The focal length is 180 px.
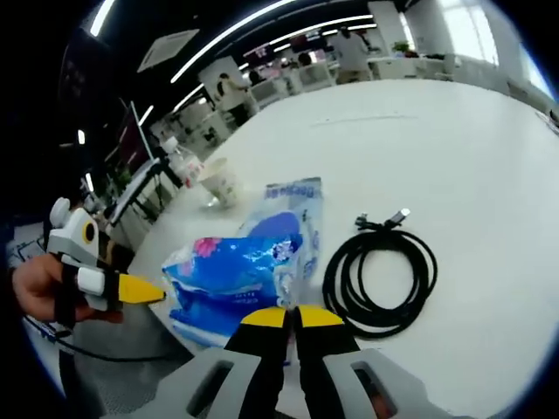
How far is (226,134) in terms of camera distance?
3601 mm

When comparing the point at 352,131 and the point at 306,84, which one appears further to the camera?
the point at 306,84

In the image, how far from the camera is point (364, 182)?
0.837 feet

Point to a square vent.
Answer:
[170,48]

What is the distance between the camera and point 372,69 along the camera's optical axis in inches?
75.55

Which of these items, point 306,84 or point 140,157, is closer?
point 140,157

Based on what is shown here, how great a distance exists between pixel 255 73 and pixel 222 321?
11.018 ft

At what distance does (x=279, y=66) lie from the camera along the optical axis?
8.081 feet

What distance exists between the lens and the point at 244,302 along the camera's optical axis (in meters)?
0.114

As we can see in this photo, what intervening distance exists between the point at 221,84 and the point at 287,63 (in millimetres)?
1216

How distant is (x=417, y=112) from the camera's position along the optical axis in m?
0.341

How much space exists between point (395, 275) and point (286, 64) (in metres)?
3.579

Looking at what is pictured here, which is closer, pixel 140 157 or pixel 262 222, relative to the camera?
pixel 262 222

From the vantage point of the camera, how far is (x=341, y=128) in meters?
0.401

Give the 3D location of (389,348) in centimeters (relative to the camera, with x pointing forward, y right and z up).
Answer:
(11.2, 8.8, -11.4)

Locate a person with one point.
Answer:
(354, 50)

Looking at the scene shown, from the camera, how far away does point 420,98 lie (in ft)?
1.296

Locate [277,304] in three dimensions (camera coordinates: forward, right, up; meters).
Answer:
(0.106, -0.007, -0.054)

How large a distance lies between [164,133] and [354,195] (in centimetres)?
563.8
